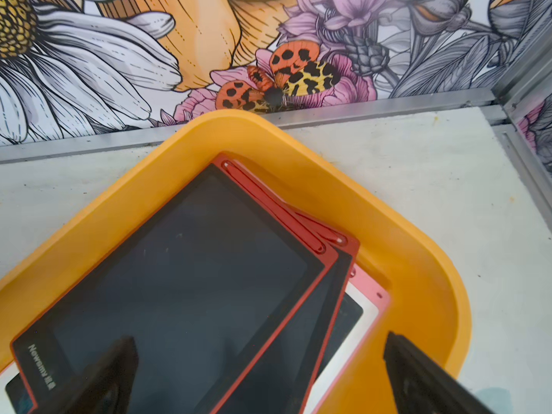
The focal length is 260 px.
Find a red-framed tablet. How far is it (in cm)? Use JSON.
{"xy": [210, 277], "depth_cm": 22.7}
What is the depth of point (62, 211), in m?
0.281
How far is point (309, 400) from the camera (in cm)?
19.4
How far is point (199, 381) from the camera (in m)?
0.196
